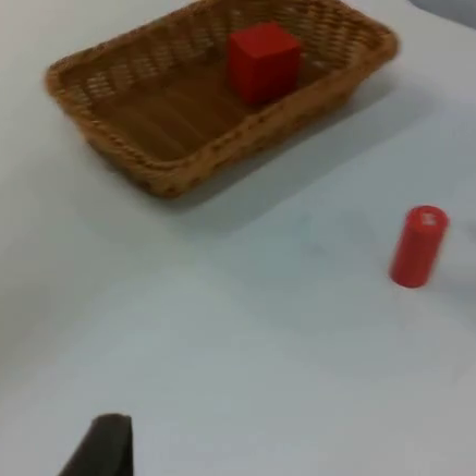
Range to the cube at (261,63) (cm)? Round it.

60 cm

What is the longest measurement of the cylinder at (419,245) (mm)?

66 mm

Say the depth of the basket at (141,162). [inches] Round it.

21 in

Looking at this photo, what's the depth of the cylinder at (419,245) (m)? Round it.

0.46 m

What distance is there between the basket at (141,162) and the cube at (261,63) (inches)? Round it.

7 in

